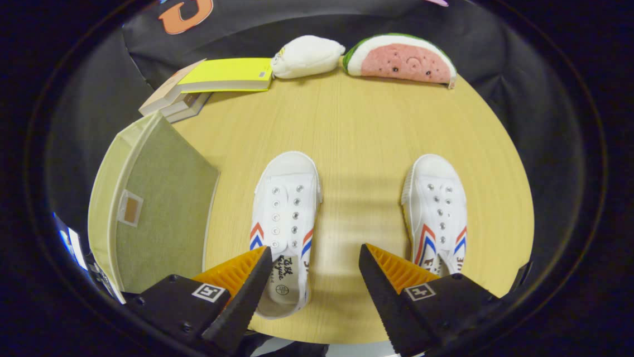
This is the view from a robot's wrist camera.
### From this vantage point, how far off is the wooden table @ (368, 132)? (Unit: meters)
0.275 m

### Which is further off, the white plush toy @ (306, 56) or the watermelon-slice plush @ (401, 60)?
The white plush toy

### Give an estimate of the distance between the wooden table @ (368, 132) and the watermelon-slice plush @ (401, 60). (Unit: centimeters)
22.4 cm

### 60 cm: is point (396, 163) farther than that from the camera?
No

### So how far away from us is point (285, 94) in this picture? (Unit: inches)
14.8 in

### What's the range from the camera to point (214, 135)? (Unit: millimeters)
344 mm

